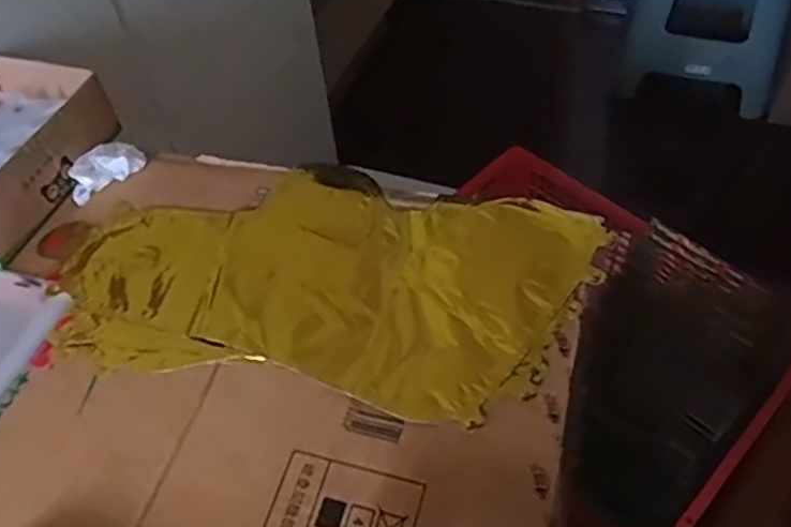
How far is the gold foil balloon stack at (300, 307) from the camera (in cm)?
55.9
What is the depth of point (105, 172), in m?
0.64
